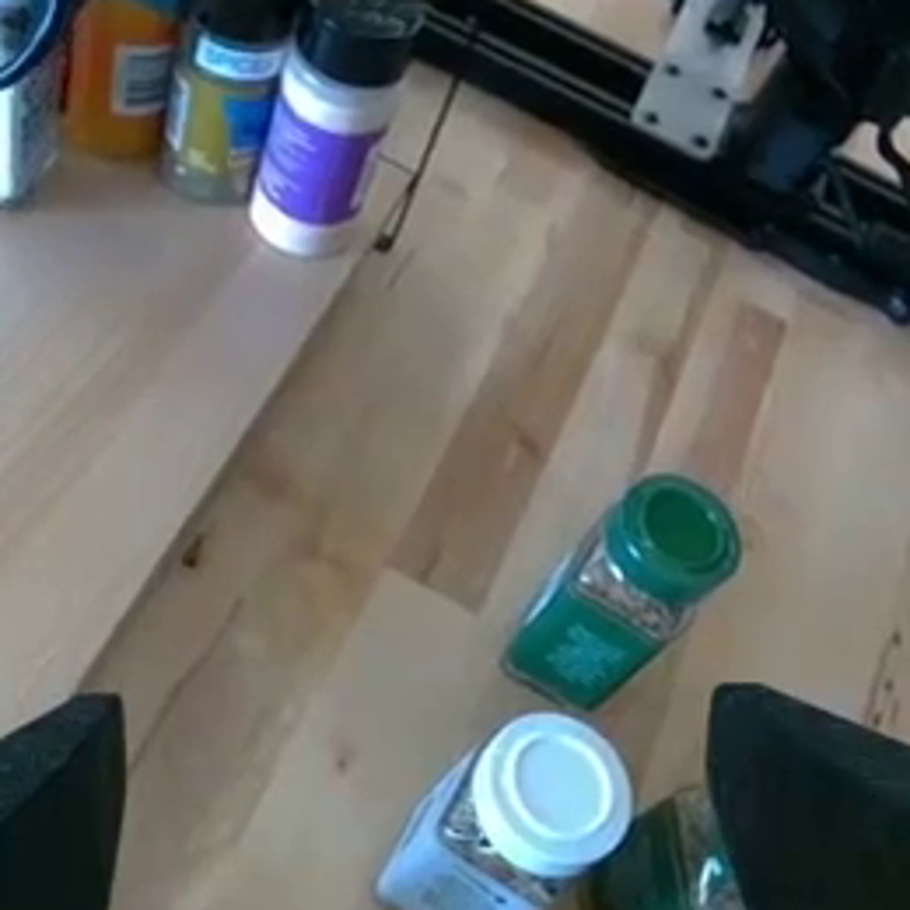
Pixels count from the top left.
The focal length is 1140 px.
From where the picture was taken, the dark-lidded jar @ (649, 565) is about 37.7 cm away.
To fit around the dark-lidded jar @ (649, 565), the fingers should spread 4.5 cm.
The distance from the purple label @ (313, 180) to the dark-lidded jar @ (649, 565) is 20.7 cm.
